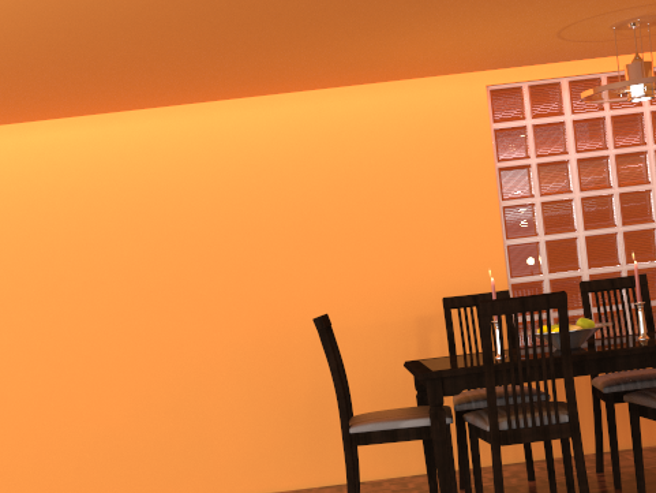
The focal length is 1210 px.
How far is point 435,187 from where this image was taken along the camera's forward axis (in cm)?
550

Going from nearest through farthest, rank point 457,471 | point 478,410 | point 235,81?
point 478,410, point 235,81, point 457,471

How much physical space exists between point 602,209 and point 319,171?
1297 millimetres

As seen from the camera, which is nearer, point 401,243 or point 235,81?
point 235,81

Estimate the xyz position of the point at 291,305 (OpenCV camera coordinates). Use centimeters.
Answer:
(-17, 27, 548)

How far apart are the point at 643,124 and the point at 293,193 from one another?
162 centimetres

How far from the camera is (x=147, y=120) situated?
5.50m

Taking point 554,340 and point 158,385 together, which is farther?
point 158,385

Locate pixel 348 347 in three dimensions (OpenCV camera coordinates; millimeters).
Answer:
(93, 458, 5468)

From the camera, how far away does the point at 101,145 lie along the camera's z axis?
5.50 metres

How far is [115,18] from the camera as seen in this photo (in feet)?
11.4

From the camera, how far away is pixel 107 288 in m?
5.47

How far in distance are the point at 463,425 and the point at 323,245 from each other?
49.8 inches

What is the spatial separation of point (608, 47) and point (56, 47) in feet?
7.34

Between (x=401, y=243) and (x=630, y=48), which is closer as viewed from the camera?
(x=630, y=48)

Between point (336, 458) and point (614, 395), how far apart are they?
4.70ft

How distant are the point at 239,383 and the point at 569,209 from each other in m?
1.70

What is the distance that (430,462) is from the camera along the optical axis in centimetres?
464

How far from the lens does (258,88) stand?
4.88 metres

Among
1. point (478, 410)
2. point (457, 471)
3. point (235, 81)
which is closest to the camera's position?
point (478, 410)

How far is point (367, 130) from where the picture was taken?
5504mm

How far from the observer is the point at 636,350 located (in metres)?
4.04

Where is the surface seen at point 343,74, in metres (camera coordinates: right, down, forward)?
(0.06, -0.67, 4.79)
